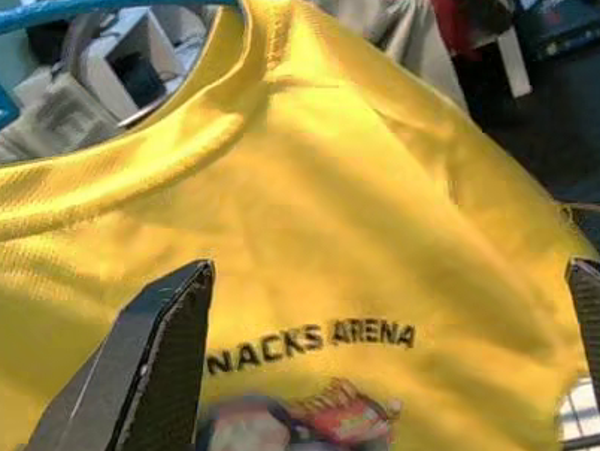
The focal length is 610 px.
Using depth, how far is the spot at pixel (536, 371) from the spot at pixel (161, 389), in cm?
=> Roughly 29.2 cm.
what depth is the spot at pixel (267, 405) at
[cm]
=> About 28.7 cm.
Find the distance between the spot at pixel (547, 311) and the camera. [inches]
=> The spot at pixel (547, 311) sits about 13.0 in away.
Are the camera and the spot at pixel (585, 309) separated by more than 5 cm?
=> yes
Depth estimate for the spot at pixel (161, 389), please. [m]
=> 0.085 m from the camera.
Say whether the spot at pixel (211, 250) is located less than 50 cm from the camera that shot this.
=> yes
